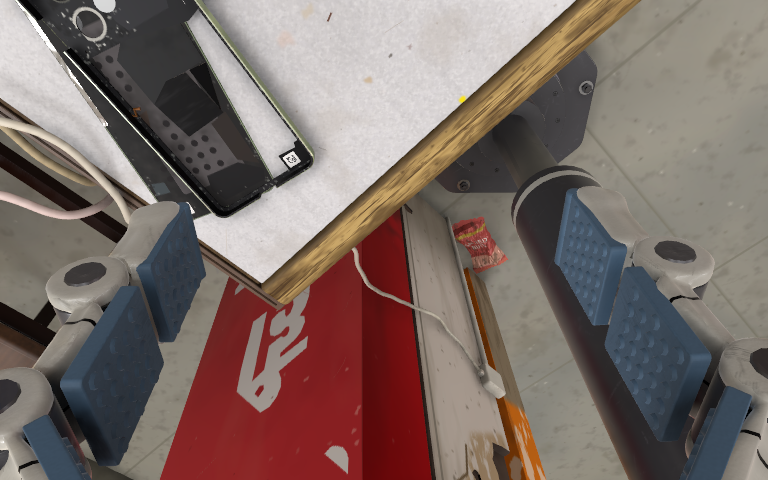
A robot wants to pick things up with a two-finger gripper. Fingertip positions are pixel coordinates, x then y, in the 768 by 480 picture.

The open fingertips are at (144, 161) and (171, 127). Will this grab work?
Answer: Yes

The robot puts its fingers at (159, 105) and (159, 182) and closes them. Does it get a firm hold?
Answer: No

